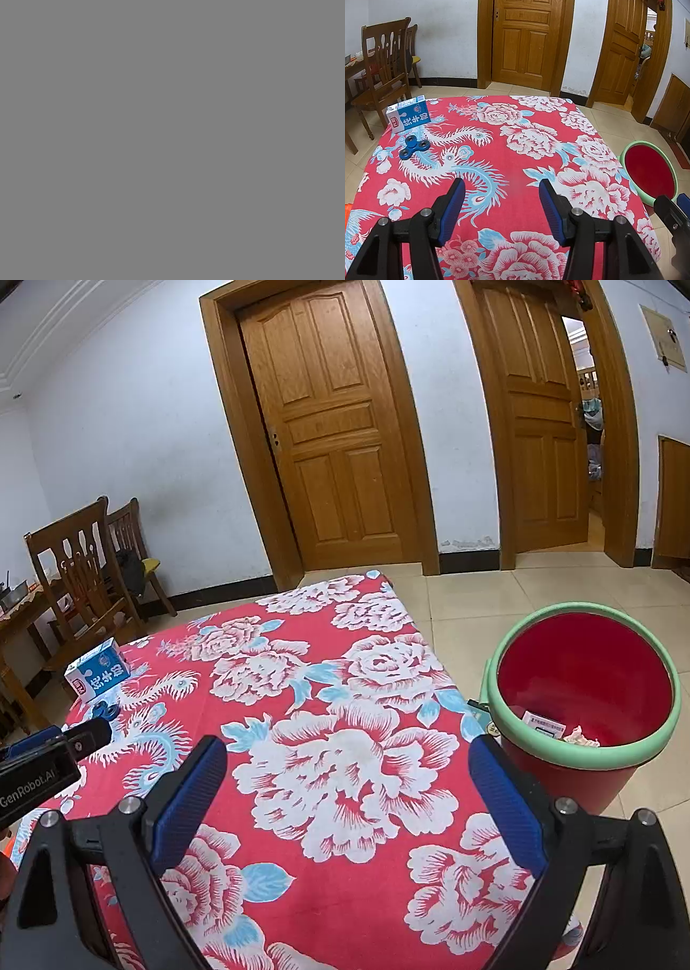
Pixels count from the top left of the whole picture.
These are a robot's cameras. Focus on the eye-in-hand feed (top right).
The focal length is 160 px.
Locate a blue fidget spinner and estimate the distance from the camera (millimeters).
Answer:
(414, 147), 275 millimeters

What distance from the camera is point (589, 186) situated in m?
0.258

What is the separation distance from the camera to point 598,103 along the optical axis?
1.922 metres

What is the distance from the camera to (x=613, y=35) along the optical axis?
1.325 m

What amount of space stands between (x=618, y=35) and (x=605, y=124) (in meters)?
1.184

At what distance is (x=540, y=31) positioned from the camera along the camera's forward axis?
4.876 feet

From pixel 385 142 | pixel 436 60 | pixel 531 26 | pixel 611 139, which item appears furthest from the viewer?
pixel 436 60

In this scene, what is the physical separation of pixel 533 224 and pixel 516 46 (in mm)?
1925

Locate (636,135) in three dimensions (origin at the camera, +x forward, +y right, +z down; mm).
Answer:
(1480, 1422, -59)

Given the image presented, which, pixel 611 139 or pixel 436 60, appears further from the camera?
pixel 436 60

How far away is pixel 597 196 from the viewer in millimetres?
242

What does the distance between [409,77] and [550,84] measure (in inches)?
76.96

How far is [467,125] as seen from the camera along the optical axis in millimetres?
356

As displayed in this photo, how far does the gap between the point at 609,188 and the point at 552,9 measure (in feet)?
6.090

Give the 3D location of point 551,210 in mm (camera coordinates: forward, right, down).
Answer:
(86, 21, 43)

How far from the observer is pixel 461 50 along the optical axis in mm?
1528

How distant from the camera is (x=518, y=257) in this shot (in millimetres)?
163

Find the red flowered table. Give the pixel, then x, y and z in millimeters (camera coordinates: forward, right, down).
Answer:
(521, 151), at (312, 8, 22)

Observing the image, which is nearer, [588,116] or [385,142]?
[385,142]
